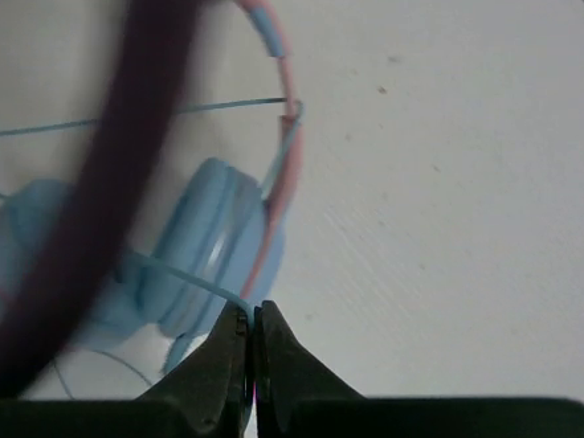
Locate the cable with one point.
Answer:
(209, 286)

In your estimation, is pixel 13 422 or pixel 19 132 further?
pixel 19 132

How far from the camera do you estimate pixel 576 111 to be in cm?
44.5

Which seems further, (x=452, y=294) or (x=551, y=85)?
(x=551, y=85)

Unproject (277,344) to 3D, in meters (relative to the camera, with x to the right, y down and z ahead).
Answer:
(-0.003, 0.025, 0.102)

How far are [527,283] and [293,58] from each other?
246 millimetres

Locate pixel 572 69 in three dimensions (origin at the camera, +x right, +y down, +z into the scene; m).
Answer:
(0.232, -0.124, 0.449)

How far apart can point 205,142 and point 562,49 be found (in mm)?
313

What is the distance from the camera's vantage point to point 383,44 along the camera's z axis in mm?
393

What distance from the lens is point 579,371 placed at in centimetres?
41.6

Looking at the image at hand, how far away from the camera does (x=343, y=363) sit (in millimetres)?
354

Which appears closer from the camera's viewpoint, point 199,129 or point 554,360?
point 199,129

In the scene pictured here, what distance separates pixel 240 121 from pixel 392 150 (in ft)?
0.375

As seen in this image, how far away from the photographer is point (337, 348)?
0.354 m

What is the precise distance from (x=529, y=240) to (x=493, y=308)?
6.3cm

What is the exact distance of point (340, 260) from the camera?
1.190 ft

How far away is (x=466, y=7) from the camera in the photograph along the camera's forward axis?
16.61 inches

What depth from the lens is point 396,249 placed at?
37.7cm
